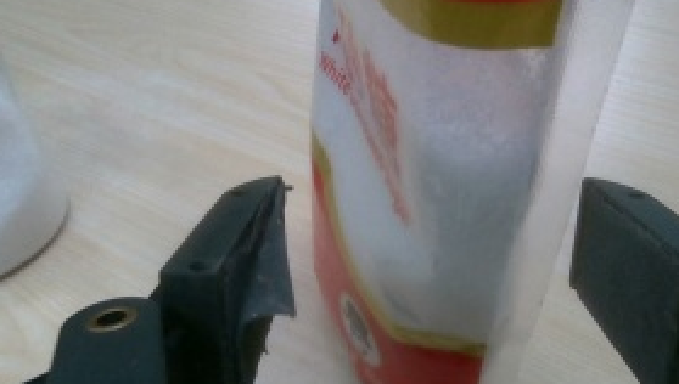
Input: The surface at <558, 382> and the surface at <169, 27>: distance in centimeters? Number only.
Output: 35.0
Input: Any pouch in view?
Output: yes
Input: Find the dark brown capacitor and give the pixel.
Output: not in the image
Input: how far away is the surface at <239, 266> from the camera in this shot
Measure in centimeters. Number only.
Output: 7.7
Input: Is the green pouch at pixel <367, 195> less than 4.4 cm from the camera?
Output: green pouch not found
